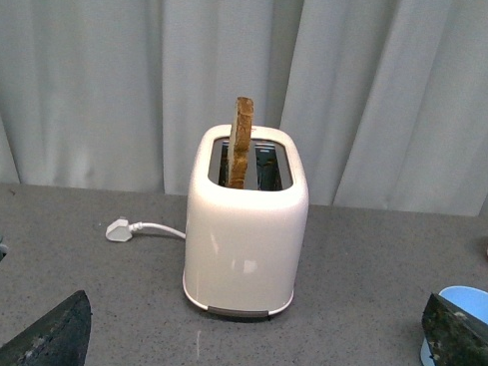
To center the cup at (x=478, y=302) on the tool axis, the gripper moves 266 millimeters to the right and 205 millimeters down.
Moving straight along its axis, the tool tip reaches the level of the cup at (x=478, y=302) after 245 millimeters.
